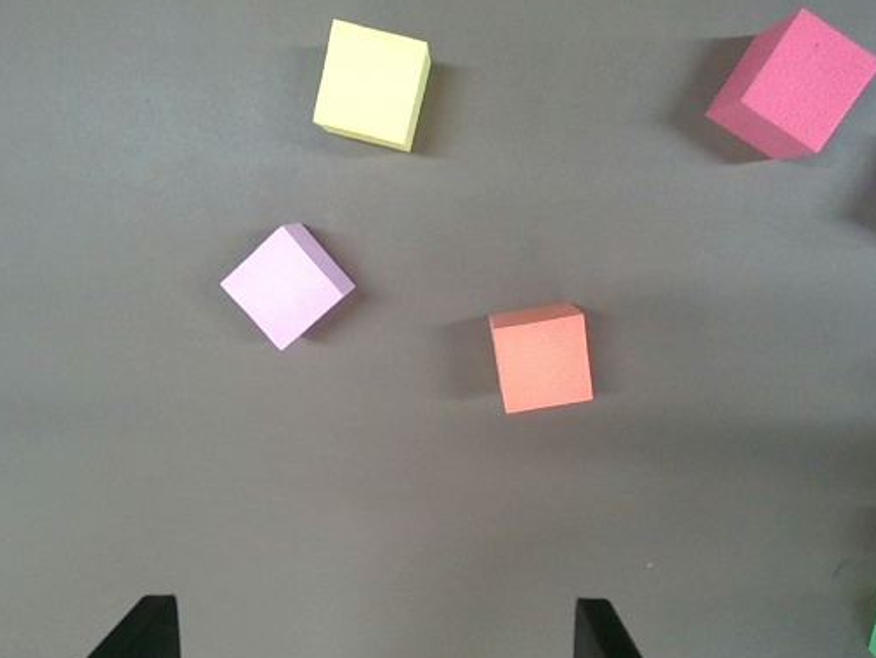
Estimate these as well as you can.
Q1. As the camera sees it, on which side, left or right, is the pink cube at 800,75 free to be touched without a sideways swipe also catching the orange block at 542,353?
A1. right

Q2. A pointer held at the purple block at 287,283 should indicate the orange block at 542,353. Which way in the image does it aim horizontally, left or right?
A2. right

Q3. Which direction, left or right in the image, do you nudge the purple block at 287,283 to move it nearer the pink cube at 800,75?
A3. right

